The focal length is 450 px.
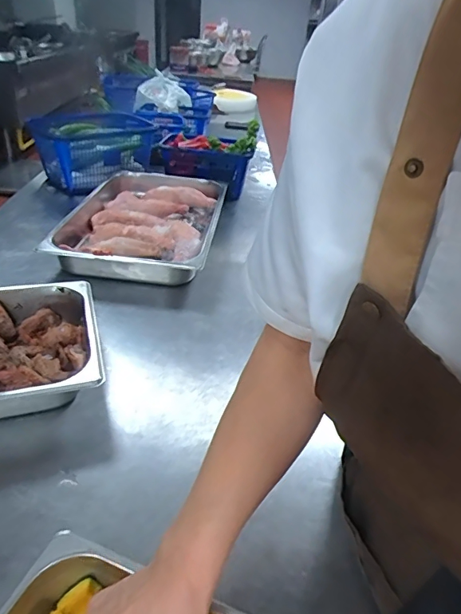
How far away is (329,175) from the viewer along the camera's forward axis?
25.1cm

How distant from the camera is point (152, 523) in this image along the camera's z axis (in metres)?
0.487

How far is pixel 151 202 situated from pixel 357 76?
93.6cm

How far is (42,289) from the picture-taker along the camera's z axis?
0.738m

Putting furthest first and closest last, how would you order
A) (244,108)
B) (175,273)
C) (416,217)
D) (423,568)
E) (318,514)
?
(244,108) > (175,273) > (318,514) > (423,568) > (416,217)

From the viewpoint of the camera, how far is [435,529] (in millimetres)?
246

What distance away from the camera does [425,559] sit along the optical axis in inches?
13.23

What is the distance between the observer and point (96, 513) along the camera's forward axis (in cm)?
48.2

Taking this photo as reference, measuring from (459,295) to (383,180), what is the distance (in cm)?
7.3

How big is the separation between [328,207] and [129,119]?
4.319ft

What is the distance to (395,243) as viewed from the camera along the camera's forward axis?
241mm

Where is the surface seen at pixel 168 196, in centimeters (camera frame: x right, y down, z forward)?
(-15.9, -28.4, 115.5)

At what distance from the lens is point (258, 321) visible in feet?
2.607

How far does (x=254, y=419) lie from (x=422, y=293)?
0.607 feet

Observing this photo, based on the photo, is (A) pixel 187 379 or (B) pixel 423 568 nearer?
(B) pixel 423 568

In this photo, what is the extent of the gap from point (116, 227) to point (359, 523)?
2.549 feet

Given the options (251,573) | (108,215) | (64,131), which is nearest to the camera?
(251,573)

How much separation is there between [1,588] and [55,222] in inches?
32.82

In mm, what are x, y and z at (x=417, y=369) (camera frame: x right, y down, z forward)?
(88, 30, 212)

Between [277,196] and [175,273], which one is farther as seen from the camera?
[175,273]

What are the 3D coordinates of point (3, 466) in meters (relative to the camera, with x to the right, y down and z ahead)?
(-0.268, 0.189, 0.531)

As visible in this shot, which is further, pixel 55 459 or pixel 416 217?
pixel 55 459

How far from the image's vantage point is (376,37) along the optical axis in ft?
0.760
